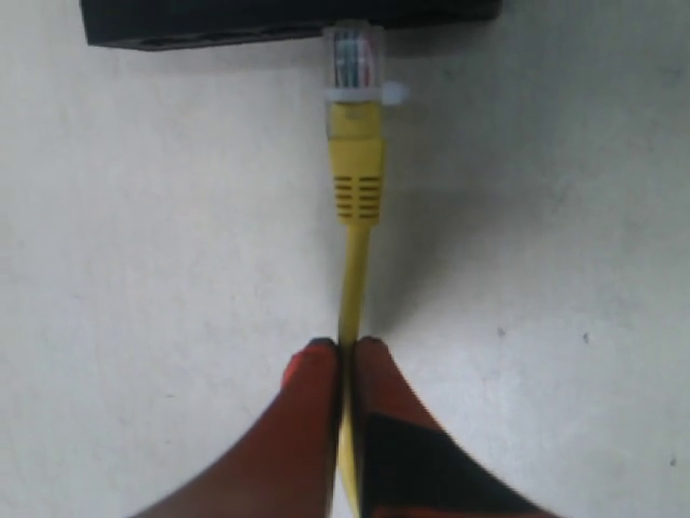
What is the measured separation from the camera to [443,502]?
62 millimetres

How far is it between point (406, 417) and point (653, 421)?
78 millimetres

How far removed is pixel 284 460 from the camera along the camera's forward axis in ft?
0.23

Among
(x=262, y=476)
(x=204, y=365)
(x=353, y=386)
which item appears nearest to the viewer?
(x=262, y=476)

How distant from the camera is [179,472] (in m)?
0.17

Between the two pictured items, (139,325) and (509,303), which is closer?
(509,303)

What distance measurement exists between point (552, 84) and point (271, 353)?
0.322 feet

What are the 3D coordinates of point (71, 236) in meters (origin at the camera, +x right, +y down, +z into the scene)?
(-0.079, 0.001, 0.156)

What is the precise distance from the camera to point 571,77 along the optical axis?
113 millimetres

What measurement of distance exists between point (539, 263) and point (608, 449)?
50mm

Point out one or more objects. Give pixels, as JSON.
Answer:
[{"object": "yellow ethernet cable", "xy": [354, 270]}, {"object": "clear plug", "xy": [354, 60]}]

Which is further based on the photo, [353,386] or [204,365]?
[204,365]

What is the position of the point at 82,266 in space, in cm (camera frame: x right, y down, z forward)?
(-7.7, 0.9, 15.8)

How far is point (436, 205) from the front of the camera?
127 millimetres

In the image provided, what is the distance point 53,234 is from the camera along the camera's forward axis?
0.517 ft

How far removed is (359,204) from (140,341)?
0.296 ft

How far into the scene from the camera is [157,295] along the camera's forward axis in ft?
0.50

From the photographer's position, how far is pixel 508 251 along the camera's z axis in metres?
0.12
